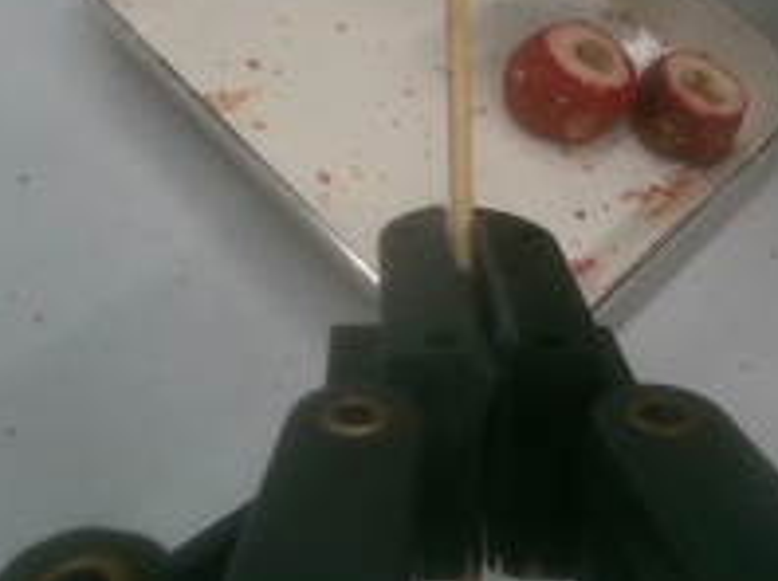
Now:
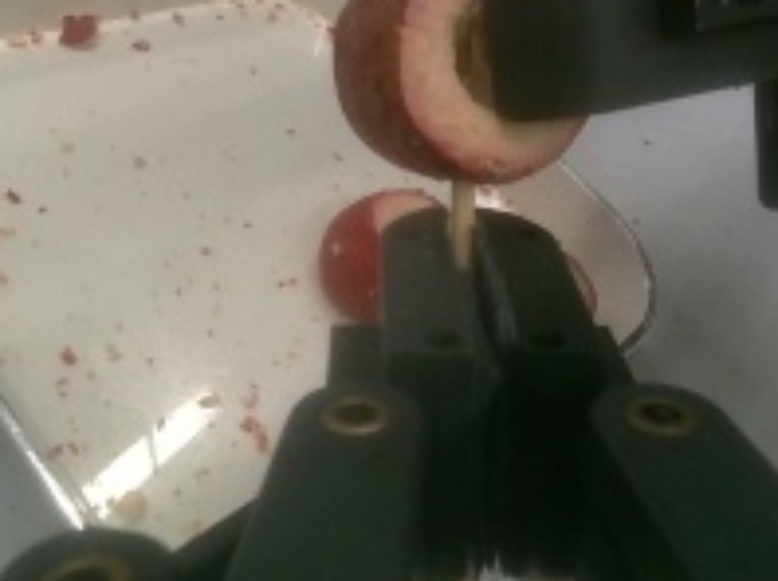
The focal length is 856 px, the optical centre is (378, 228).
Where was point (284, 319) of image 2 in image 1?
[483, 139]
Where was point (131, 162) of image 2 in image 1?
[335, 28]
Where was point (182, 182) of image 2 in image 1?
[378, 40]
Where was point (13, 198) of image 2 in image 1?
[253, 64]
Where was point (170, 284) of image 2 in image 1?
[387, 119]
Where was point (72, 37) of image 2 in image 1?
out of view
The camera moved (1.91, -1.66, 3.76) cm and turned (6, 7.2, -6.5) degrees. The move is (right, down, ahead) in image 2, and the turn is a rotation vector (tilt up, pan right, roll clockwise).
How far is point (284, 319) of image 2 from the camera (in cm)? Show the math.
In image 1: (483, 139)
Lens distortion: small
Corrected for the turn = (483, 139) rotated by (-6, -7.2, 6.5) degrees = (379, 235)
Disparity in x = 379 − 284 = 95 px
Pixels from centre = 379 − 378 = 1 px
Depth = (focal length × move right − pixels from centre × move ahead) ÷ disparity = (856 × 1.91 − 1 × 3.76) ÷ 95 = (1634.96 − 3.76) ÷ 95 = 1631.2 ÷ 95 = 17.2 cm
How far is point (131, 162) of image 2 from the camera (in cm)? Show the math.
In image 1: (335, 28)
Lens distortion: small
Corrected for the turn = (335, 28) rotated by (-6, -7.2, 6.5) degrees = (246, 109)
Disparity in x = 246 − 131 = 115 px
Pixels from centre = 246 − 378 = -132 px
Depth = (focal length × move right − pixels from centre × move ahead) ÷ disparity = (856 × 1.91 − (-132) × 3.76) ÷ 115 = (1634.96 − (-496.32)) ÷ 115 = 2131.28 ÷ 115 = 18.5 cm
